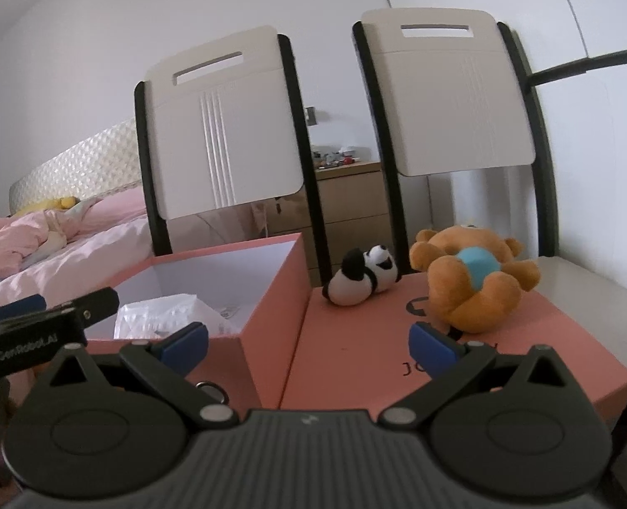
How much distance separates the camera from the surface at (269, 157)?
Maybe 20.2 inches.
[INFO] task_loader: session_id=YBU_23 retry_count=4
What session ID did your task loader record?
The recorded session ID is YBU_23.
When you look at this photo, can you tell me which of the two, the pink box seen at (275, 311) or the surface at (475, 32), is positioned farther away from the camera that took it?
The surface at (475, 32) is deeper.
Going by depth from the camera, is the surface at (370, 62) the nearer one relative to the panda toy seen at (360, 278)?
no
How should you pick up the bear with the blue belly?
Gently squeeze its body and lift.
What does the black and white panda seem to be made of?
It seems to be made of soft, plush fabric.
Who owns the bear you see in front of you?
I can't tell who owns the bear from a photo.
